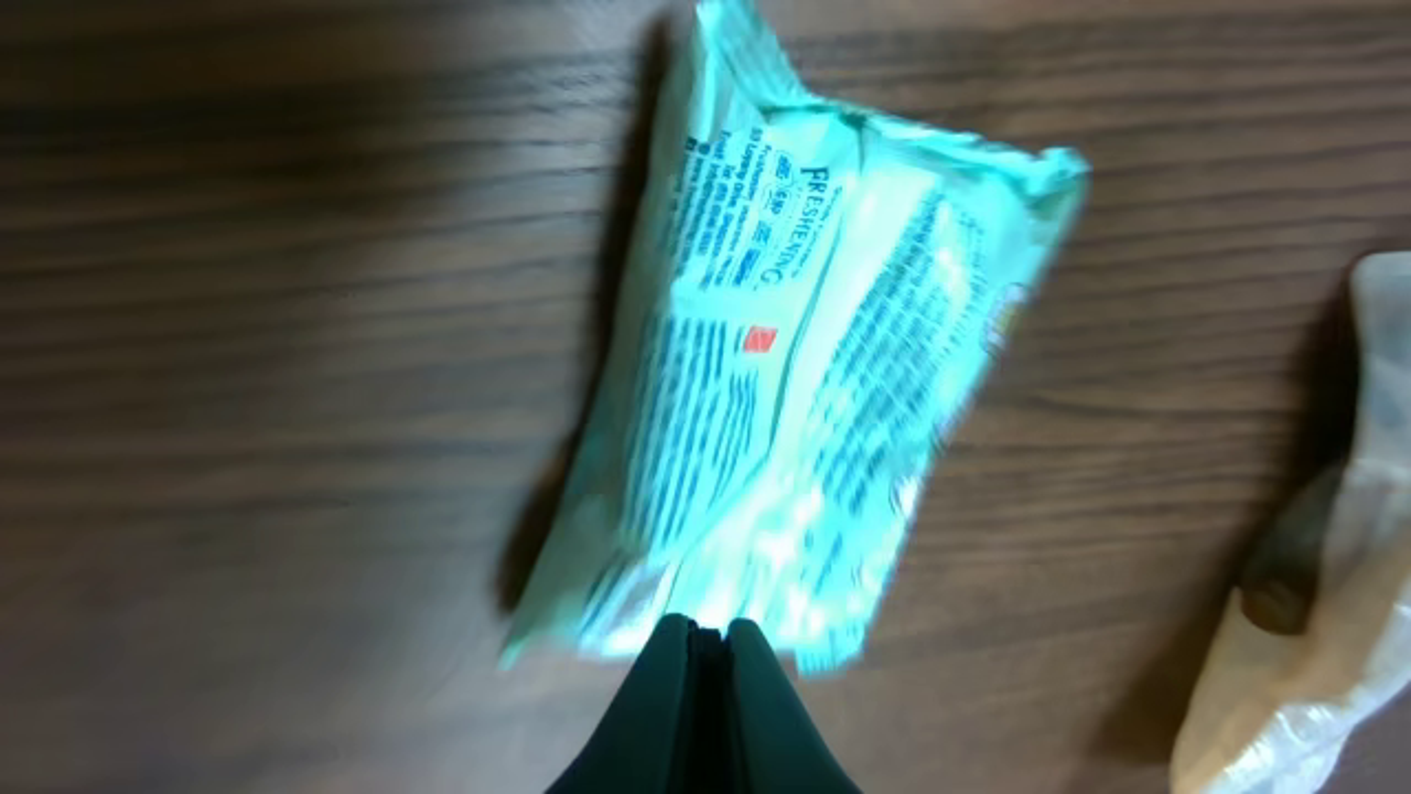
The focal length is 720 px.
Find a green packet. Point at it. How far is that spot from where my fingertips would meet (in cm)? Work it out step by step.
Where the fingertips would meet: pixel (701, 652), depth ≈ 9.5 cm
Green packet: pixel (849, 232), depth ≈ 11.4 cm
Forward = object depth - fingertip depth = 11.4 - 9.5 = 1.9 cm
Right of the fingertips ≈ 2.3 cm
Down from the fingertips ≈ -6.0 cm
Total distance = √(forward² + right² + down²) = √(1.9² + 2.3² + (-6.0)²) = 6.7 cm
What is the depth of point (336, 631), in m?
0.147
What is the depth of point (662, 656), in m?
0.079
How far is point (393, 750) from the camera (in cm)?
16.4
